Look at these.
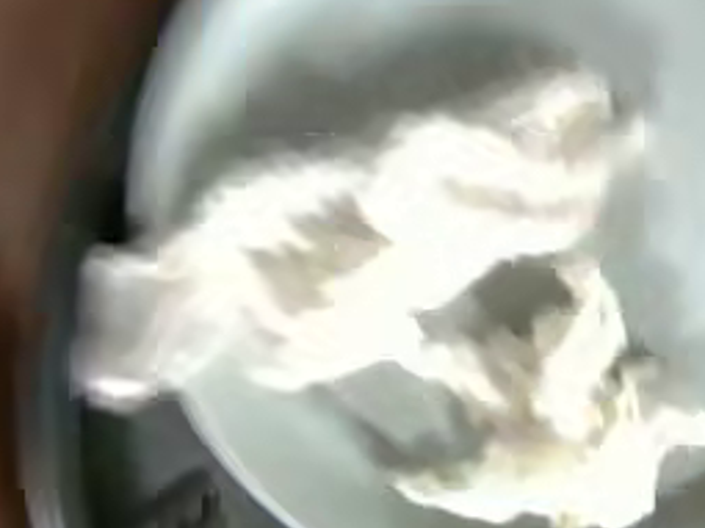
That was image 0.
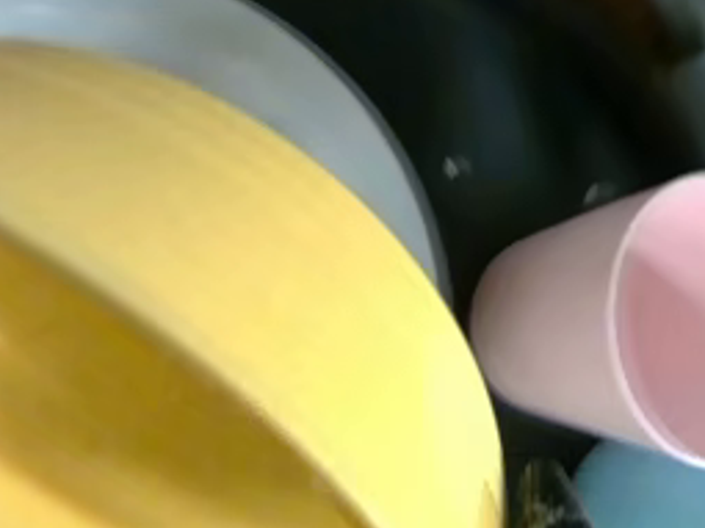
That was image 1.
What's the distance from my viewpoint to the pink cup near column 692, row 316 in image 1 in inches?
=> 10.2
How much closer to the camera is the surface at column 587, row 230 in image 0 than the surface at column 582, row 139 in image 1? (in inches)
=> 4.5
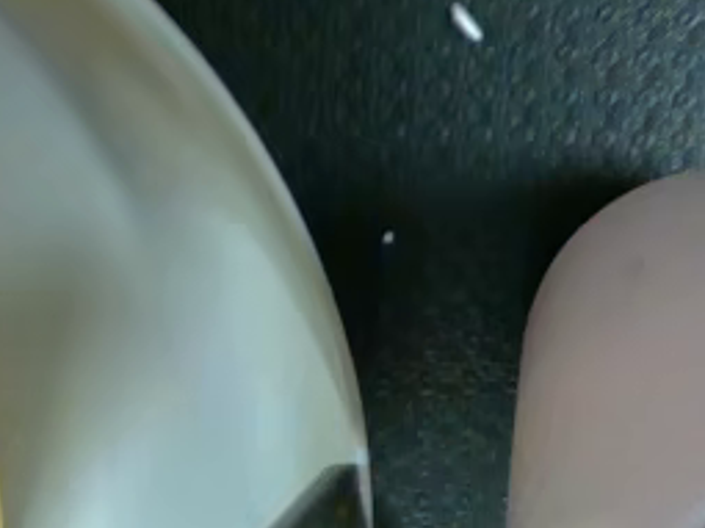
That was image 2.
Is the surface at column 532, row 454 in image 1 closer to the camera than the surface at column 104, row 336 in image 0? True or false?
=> false
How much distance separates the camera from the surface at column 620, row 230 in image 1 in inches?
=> 8.8
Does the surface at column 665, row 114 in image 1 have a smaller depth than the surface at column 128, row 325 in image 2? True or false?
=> false
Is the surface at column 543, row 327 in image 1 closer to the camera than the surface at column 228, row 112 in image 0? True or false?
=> false
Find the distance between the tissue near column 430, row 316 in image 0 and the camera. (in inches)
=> 8.5
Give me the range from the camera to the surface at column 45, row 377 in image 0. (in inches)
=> 8.8
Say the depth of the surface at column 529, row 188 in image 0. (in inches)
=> 7.9
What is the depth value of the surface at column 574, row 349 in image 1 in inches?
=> 9.1
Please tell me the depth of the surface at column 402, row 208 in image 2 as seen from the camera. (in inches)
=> 5.7
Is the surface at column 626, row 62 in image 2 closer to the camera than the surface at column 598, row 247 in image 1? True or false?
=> true
